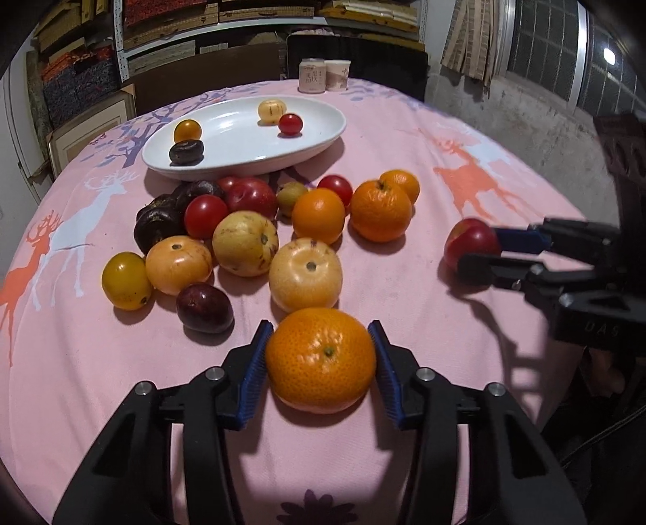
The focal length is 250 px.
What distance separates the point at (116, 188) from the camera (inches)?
9 in.
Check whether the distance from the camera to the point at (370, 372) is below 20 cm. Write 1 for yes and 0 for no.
1
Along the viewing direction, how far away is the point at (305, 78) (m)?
0.46 m.
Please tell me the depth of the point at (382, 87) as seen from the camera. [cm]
56 cm.
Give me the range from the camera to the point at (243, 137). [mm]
284 mm.
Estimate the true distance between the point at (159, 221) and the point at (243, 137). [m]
0.20 m.
